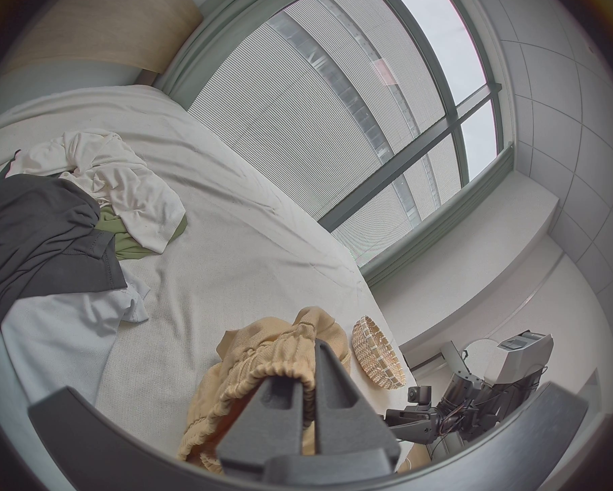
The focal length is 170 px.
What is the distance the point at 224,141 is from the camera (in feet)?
3.17

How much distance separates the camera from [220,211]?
0.44m

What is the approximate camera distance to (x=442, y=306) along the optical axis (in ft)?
4.85

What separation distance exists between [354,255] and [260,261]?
1488 millimetres

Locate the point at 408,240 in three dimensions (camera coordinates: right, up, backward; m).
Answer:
(1.068, 0.052, -1.680)

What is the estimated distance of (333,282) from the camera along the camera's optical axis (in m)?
0.78

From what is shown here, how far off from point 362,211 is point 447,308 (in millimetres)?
1349

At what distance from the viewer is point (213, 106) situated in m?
0.81

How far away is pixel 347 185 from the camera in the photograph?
141.0 cm

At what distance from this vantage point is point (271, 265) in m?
0.48

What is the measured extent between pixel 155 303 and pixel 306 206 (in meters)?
1.33

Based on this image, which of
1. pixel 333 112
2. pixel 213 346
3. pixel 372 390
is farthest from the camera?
pixel 333 112

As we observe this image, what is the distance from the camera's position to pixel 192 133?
593mm

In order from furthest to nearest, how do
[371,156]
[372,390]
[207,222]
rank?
[371,156]
[372,390]
[207,222]

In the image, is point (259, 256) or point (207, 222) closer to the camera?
point (207, 222)

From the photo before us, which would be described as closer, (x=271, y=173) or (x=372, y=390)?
(x=372, y=390)

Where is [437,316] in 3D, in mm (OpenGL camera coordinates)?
(1357, -728, -1471)

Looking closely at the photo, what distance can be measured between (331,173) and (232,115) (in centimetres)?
81.3

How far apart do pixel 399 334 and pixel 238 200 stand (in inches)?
78.33

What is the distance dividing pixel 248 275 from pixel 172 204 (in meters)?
0.22

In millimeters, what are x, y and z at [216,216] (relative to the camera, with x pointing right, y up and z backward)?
(-233, 76, -420)

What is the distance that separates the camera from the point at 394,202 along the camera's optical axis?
1493mm

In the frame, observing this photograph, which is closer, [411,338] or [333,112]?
[333,112]
